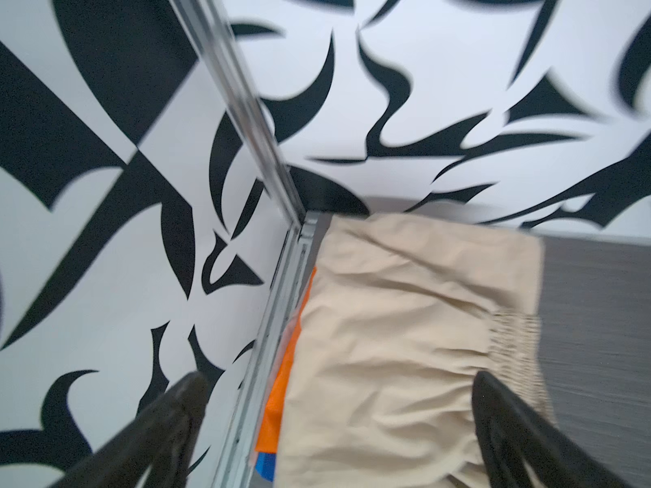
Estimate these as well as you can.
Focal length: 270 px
Out of pixel <514, 445> and pixel <145, 48>, the one further from the camera is pixel <145, 48>.
The Euclidean distance from pixel <469, 284> to pixel <16, 420> measures 16.2 inches.
In this photo, of pixel <16, 420> and pixel <469, 284>, the one closer to the camera is pixel <16, 420>.
The camera's distance to pixel <405, 436> comes out to 9.9 inches.
The estimated depth of pixel <404, 471> from the camera is 9.5 inches.
